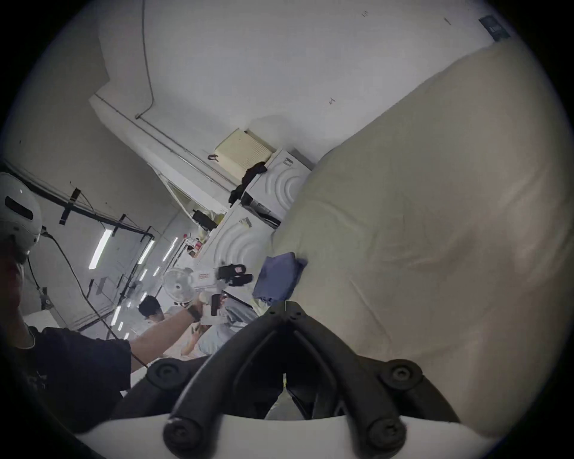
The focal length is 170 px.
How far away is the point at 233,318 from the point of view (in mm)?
1045

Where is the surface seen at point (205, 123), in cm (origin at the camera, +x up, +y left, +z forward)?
(133.8, 102.6, 169.9)

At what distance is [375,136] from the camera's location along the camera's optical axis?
604 mm

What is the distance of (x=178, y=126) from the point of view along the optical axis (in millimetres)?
1759

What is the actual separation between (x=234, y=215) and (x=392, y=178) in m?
1.00

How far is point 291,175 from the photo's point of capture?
1.36m

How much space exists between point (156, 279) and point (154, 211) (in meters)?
2.75

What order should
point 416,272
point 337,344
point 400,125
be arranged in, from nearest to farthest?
point 337,344 < point 416,272 < point 400,125

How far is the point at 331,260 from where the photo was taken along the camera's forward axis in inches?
15.51

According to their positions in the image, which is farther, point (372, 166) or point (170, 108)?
point (170, 108)

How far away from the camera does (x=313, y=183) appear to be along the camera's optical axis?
1006 millimetres

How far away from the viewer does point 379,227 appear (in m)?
0.31

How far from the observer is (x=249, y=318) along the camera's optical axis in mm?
1068

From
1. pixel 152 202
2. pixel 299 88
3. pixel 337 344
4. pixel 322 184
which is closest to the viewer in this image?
pixel 337 344

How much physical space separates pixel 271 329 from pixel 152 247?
7.73 metres

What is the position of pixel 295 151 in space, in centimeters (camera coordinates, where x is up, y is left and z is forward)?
(75.4, -8.1, 153.3)

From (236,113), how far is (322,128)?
0.90m

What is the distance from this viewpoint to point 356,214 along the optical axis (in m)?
0.41

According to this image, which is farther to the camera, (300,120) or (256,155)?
(256,155)

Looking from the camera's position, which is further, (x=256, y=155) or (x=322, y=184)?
(x=256, y=155)

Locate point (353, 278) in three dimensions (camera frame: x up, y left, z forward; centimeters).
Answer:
(-9.2, -12.4, 29.5)

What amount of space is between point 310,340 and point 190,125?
266.1cm

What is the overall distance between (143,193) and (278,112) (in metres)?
5.63
